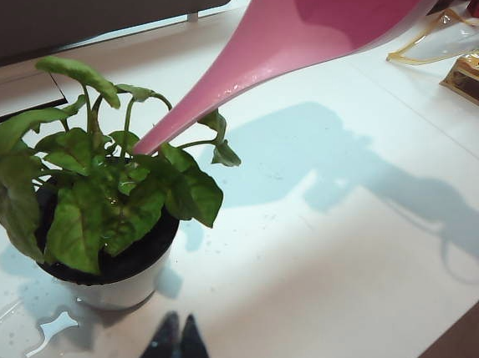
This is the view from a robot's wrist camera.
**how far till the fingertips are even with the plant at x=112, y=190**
The plant at x=112, y=190: 16.0 cm.

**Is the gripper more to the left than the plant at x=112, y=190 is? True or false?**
false

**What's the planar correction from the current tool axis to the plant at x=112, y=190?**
Move 6.6 cm left and 5.6 cm down.

